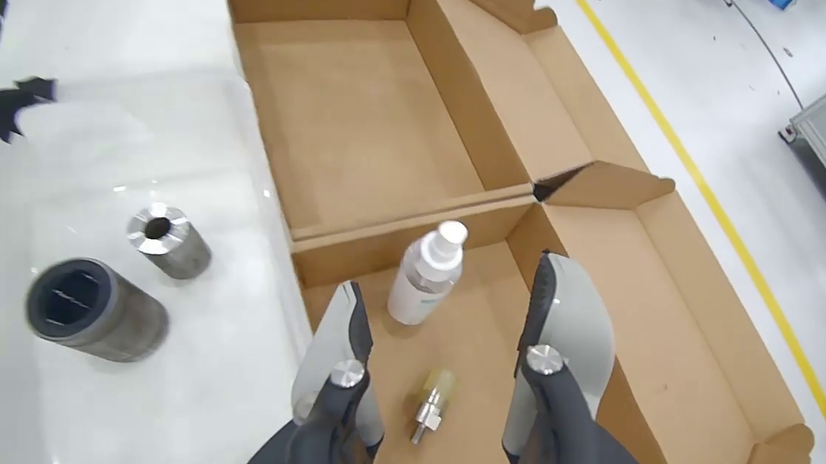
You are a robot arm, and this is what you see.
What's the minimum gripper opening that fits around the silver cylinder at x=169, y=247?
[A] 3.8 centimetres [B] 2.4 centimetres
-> A
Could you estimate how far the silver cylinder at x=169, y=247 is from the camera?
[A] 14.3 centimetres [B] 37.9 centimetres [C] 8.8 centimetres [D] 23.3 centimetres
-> D
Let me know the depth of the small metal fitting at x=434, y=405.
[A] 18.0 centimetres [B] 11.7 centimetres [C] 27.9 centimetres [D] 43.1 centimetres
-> C
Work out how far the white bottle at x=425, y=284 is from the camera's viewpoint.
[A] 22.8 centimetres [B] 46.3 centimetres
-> A
